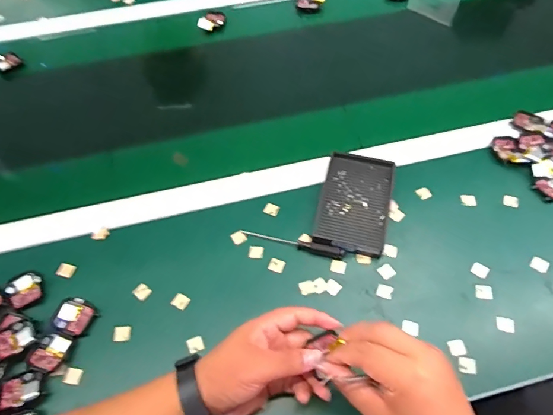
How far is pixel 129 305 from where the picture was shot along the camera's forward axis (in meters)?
0.47

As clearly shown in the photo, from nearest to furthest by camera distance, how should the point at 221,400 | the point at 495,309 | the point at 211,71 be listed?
the point at 221,400 < the point at 495,309 < the point at 211,71

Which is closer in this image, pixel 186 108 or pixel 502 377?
pixel 502 377

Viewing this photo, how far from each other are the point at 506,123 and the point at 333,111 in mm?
261

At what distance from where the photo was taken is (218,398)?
0.35m

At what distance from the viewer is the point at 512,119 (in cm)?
60.7

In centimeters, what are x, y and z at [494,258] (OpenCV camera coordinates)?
(27.2, 6.4, 49.9)

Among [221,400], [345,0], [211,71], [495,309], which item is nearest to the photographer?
[221,400]

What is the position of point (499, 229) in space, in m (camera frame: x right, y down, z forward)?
(0.290, 0.029, 0.519)

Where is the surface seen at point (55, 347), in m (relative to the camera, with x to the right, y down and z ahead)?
(-0.246, 0.155, 0.445)

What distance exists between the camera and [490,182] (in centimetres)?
55.1

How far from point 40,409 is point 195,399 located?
18.1 centimetres

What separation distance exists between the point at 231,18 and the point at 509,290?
0.65 meters

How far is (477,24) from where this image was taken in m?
1.26

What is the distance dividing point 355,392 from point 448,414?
0.231 ft

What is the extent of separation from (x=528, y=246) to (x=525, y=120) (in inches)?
8.30

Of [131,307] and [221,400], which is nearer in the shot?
[221,400]

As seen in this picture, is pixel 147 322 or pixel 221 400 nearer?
pixel 221 400

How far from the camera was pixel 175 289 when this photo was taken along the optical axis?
1.604 feet

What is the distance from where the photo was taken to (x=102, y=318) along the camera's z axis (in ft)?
1.53

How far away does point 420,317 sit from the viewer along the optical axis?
46.3cm

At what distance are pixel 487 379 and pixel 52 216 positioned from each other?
1.932 ft

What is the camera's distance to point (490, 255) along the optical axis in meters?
0.50
